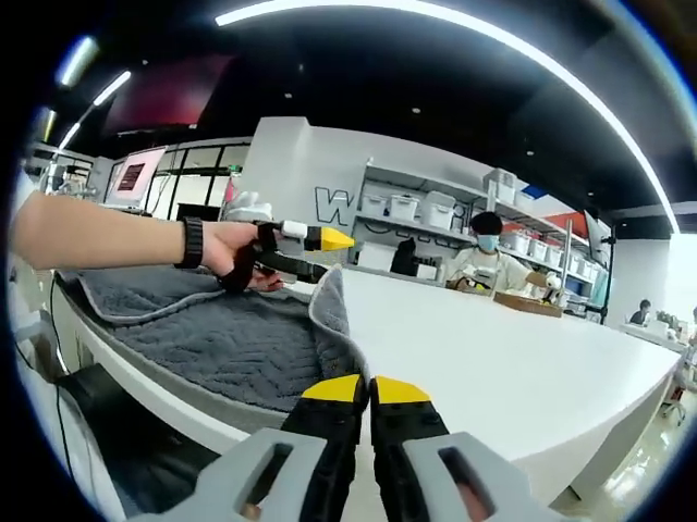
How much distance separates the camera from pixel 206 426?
0.080 metres

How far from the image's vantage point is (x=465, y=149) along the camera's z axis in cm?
273.5

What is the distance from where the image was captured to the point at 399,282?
1.064 meters

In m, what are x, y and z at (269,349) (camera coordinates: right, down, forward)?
(-0.080, 0.067, 0.180)

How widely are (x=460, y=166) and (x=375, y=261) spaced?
1.935 metres

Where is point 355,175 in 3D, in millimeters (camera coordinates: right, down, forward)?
(-76, -1284, 2860)

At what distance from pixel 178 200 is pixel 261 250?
4.727 meters

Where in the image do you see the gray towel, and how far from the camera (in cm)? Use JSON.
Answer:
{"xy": [233, 342], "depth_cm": 17.3}

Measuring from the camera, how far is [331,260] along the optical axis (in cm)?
226.0

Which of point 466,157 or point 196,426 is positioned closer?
point 196,426

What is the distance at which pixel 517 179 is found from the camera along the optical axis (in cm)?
291.9

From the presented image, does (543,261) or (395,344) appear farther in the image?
(543,261)

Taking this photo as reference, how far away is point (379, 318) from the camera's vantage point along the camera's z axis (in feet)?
1.212

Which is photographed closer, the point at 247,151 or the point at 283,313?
the point at 283,313

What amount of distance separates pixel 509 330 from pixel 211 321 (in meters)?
0.539

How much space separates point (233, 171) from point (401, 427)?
427.0cm

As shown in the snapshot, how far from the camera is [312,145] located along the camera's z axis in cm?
279.3

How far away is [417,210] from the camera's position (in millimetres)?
2459
